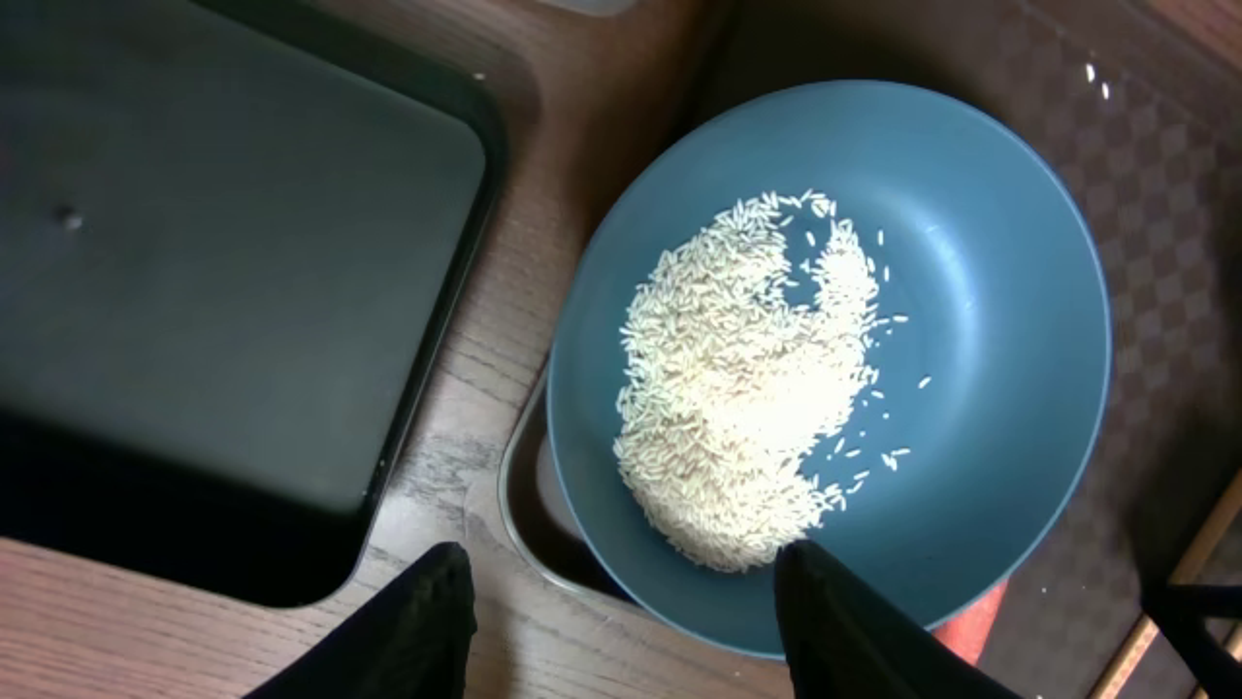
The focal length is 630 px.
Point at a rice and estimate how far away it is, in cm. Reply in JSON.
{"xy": [748, 371], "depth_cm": 24.9}
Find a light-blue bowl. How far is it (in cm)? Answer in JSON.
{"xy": [928, 173], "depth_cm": 22.7}
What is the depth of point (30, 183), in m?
0.211
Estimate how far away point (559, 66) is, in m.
0.228
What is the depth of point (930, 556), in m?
0.249
